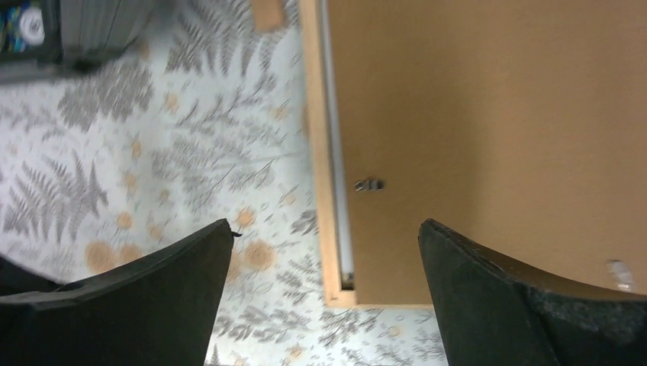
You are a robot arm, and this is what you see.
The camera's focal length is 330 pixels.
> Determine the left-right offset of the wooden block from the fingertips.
Left by 4.4 cm
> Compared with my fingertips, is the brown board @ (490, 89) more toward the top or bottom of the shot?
Top
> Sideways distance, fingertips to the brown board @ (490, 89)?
Right by 11.6 cm
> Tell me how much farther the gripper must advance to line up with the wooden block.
19.8 cm
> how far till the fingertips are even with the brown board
11.9 cm
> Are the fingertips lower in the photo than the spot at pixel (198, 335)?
No
